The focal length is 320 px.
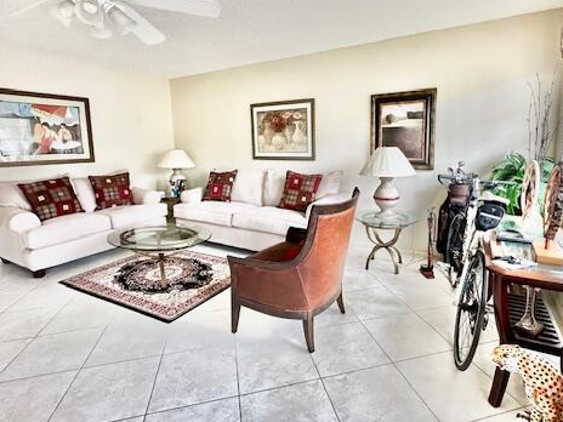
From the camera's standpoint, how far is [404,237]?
3656mm

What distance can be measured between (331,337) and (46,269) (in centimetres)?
309

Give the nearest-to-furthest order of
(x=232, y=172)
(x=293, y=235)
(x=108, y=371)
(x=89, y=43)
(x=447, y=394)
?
(x=447, y=394), (x=108, y=371), (x=293, y=235), (x=89, y=43), (x=232, y=172)

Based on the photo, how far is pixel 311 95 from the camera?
3948 mm

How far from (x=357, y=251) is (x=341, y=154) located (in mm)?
1195

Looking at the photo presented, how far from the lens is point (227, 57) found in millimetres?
4003

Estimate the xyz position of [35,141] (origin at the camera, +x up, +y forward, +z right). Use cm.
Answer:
(85, 393, -291)

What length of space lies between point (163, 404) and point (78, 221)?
2.56 metres

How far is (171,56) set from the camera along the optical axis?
12.9ft

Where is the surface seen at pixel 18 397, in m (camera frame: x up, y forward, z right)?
(-0.96, 1.83, -1.36)

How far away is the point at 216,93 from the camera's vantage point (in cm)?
480

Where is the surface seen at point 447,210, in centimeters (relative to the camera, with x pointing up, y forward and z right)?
(2, 307, 164)

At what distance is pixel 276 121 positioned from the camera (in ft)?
14.1

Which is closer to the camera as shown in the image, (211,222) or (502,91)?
(502,91)

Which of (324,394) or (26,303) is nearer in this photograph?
(324,394)

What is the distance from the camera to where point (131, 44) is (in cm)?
348

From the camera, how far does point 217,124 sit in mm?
4908

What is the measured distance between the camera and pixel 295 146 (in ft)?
13.8

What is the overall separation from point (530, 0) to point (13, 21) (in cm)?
441

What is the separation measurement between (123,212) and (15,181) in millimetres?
1168

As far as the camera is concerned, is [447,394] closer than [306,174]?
Yes

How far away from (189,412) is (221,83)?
4234 mm

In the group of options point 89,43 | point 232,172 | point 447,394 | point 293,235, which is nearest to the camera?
point 447,394
